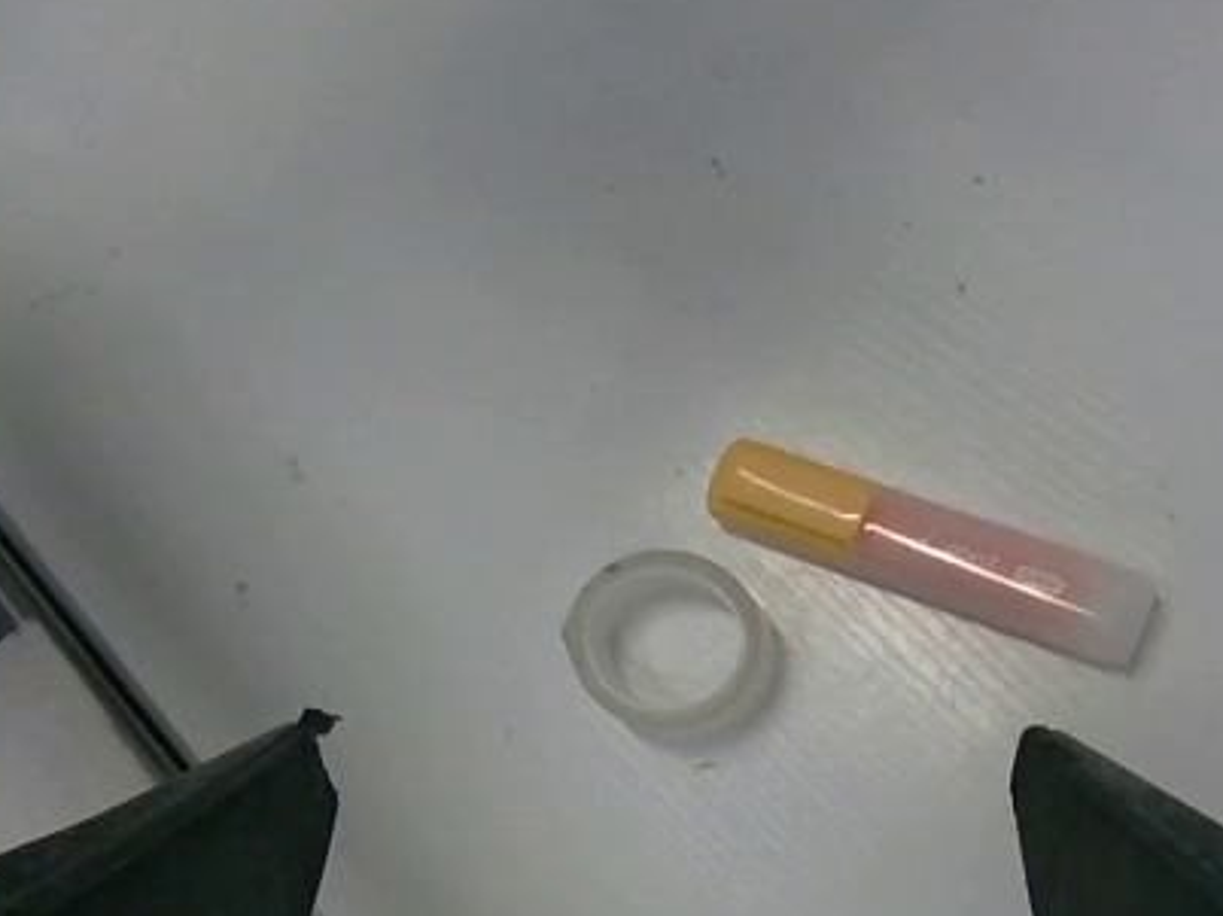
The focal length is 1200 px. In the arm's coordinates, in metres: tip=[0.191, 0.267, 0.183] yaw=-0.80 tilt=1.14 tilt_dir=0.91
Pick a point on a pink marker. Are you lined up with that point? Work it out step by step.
Pink marker: at (962, 564)
Going straight down, the gripper lands at: (882, 833)
Error right in the picture ~ 0.024 m
Error up in the picture ~ 0.068 m
Picture right, in the arm's axes = (cos(yaw), sin(yaw)) = (cos(-0.80), sin(-0.80)) = (0.697, -0.717)
Picture up, in the arm's axes = (-sin(yaw), cos(yaw)) = (0.717, 0.697)
Move = error right * picture right + error up * picture up = 0.024 * (0.697, -0.717) + 0.068 * (0.717, 0.697) = (0.065, 0.030) m
Goal = tip + move = (0.191, 0.267) + (0.065, 0.030) = (0.256, 0.297) m
Distance to move = sqrt(0.065**2 + 0.030**2) = 0.072 m
Lined up (within 0.02 m)? 0.072 >= 0.02, so no
